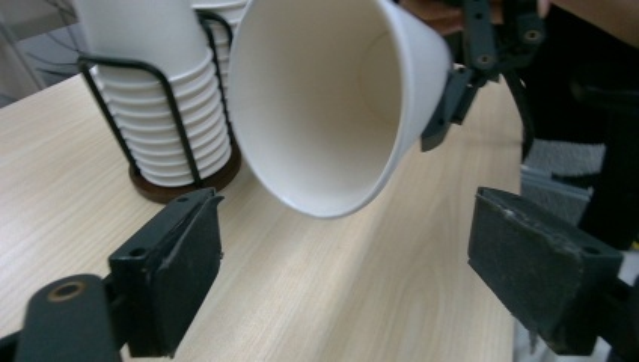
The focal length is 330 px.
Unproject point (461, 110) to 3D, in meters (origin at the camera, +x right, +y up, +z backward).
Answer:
(0.068, 0.034, -0.156)

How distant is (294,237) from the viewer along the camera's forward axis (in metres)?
0.265

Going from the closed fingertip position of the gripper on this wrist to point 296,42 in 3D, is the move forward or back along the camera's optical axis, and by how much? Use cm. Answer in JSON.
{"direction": "forward", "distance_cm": 3.4}

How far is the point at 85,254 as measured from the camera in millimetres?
251

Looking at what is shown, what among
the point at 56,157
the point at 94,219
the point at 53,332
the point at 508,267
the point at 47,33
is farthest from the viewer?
the point at 47,33

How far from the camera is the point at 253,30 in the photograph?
0.133 meters

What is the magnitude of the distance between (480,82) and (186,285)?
6.02 inches

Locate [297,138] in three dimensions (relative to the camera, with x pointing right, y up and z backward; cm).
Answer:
(-1.1, 2.2, -16.3)

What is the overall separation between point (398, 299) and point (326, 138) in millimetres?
132

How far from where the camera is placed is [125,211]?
0.922ft

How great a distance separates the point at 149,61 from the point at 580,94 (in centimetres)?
38.9

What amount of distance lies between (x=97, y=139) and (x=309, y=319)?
0.301 meters

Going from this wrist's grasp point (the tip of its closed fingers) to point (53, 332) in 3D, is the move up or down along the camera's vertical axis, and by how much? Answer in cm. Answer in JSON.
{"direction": "down", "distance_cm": 1.6}

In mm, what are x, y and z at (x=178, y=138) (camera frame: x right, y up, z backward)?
(-108, 34, -251)

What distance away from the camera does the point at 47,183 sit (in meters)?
0.304

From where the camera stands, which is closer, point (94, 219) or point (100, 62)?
point (100, 62)

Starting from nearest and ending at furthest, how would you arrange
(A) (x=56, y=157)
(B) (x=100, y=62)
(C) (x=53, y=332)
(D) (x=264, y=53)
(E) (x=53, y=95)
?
(C) (x=53, y=332) < (D) (x=264, y=53) < (B) (x=100, y=62) < (A) (x=56, y=157) < (E) (x=53, y=95)

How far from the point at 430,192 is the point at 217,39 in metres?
0.233

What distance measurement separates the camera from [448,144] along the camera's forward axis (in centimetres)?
35.0

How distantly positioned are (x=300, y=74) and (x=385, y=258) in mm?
157

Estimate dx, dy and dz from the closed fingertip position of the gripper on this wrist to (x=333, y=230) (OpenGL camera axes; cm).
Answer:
(0.2, -3.2, -15.8)

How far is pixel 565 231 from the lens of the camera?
68 mm

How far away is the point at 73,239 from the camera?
26.1cm

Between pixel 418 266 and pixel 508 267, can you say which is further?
pixel 418 266

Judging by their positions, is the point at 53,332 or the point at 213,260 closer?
the point at 53,332

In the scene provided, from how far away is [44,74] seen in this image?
3.984 feet

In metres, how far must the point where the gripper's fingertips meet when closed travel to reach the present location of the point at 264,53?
0.077
